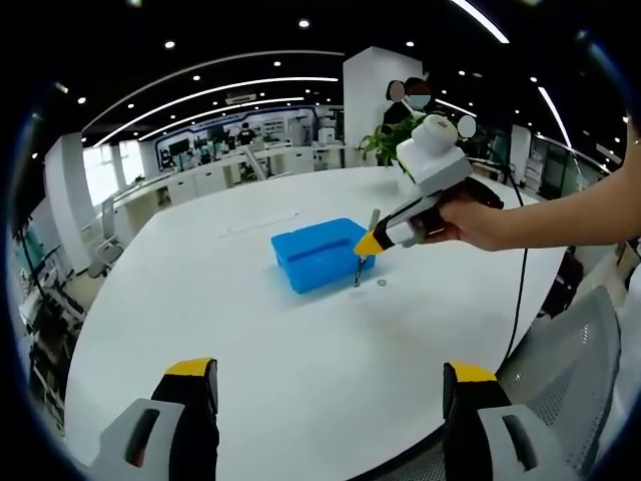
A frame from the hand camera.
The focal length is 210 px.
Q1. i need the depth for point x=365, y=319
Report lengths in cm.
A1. 28.8

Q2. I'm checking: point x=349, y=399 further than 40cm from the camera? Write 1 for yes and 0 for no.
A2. 0

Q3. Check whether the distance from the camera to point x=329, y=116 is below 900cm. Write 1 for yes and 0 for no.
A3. 1

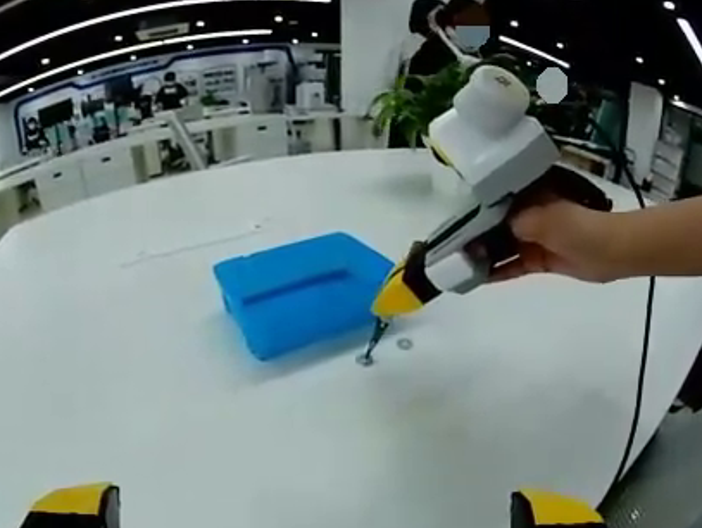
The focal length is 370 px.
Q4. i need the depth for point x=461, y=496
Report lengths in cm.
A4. 20.4

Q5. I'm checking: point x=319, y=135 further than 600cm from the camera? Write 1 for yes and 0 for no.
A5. 0

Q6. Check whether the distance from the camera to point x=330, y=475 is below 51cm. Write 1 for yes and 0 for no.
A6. 1

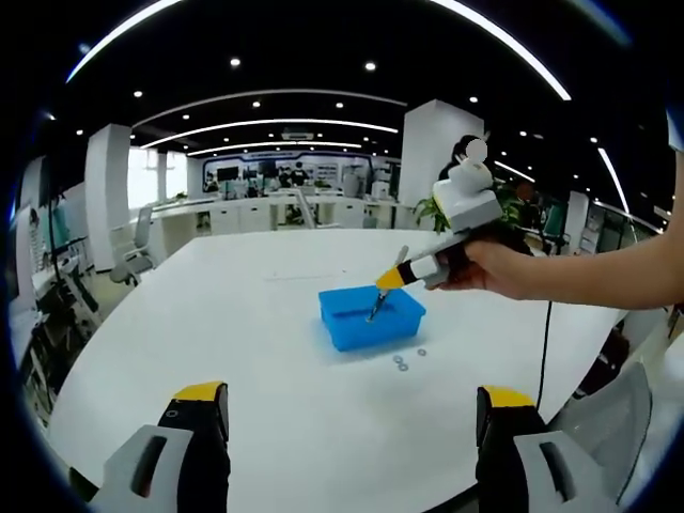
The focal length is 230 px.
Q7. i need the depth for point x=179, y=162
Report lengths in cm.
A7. 404.7

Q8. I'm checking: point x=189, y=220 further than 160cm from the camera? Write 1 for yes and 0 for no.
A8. 1

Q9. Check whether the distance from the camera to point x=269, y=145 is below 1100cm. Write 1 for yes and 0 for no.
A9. 1

